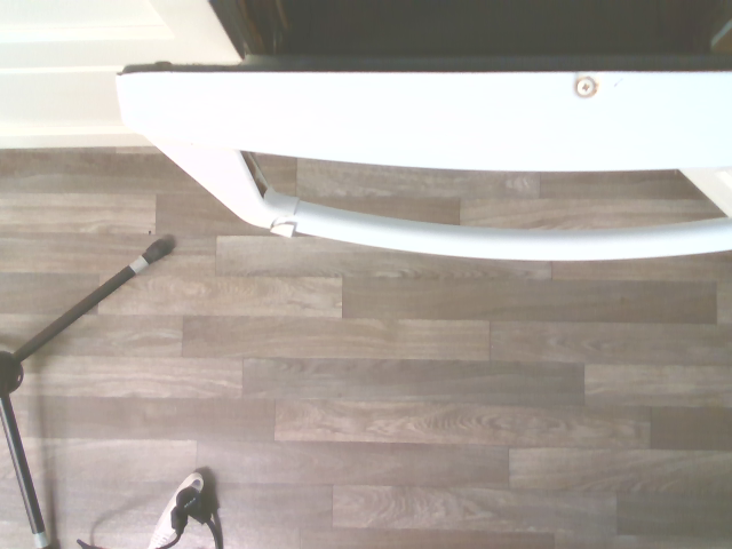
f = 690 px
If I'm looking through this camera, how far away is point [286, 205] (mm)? 429mm
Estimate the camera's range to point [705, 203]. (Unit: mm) 1262mm
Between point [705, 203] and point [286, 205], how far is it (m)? 1.065m
